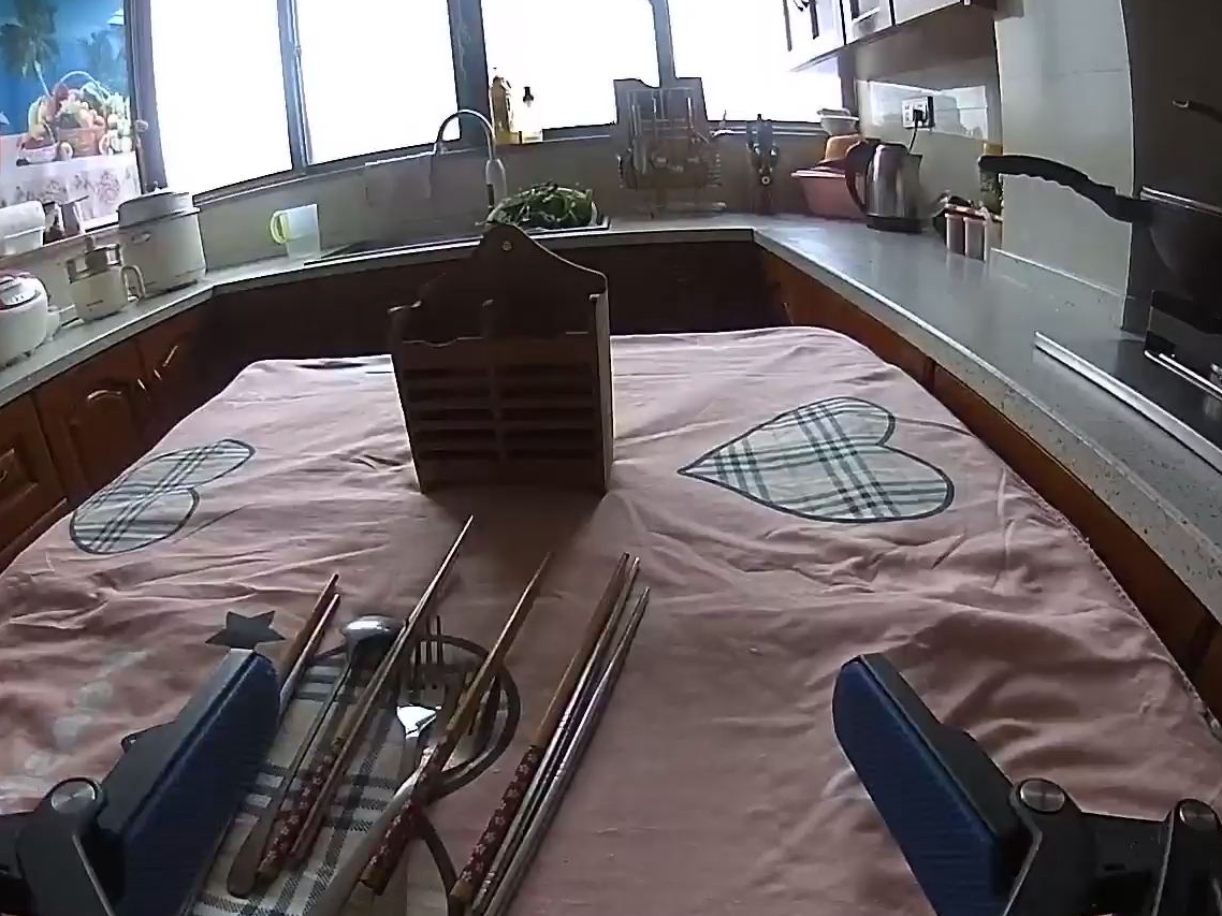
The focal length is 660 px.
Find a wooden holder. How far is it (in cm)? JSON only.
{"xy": [500, 354], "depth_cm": 43.5}
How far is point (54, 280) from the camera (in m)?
1.363
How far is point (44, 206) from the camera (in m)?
1.500
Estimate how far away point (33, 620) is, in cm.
35.3
